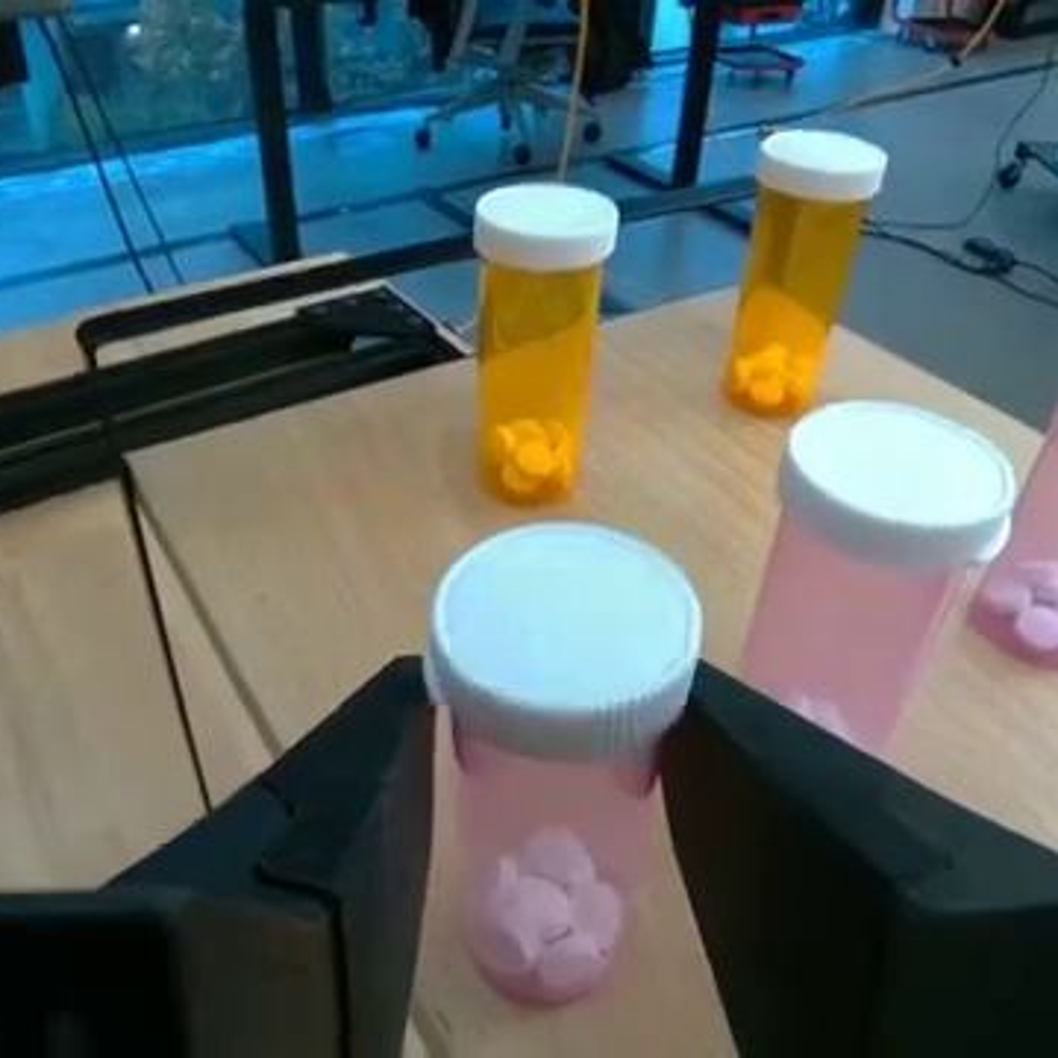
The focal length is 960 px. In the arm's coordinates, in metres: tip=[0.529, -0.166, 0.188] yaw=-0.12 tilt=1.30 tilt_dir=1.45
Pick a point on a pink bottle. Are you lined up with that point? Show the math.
Pink bottle: at (565, 771)
Spot straight below the gripper: (560, 689)
Error right in the image ≈ -0.001 m
Error up in the image ≈ -0.018 m
Image right, in the arm's axes = (cos(yaw), sin(yaw)) = (cos(-0.12), sin(-0.12)) = (0.993, -0.120)
Image up, in the arm's axes = (-sin(yaw), cos(yaw)) = (0.120, 0.993)
Move = error right × image right + error up × image up = -0.001 × (0.993, -0.120) + (-0.018) × (0.120, 0.993) = (-0.003, -0.018) m
New position = tip + move = (0.529, -0.166) + (-0.003, -0.018) = (0.526, -0.184) m
Length of the move = √((-0.003)² + (-0.018)²) = 0.018 m
Lined up (within 0.02 m)? 0.018 < 0.02, so yes
